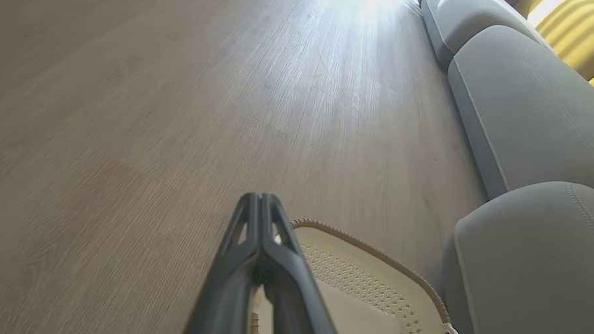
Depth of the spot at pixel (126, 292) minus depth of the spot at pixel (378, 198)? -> -412 mm
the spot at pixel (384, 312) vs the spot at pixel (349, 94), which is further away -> the spot at pixel (349, 94)
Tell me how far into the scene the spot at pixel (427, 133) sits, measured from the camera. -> 1263 mm
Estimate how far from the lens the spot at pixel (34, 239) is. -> 437 mm
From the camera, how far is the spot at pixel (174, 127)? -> 694 mm
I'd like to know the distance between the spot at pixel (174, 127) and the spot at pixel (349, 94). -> 696 mm
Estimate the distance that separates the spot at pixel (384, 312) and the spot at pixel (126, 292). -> 419 mm
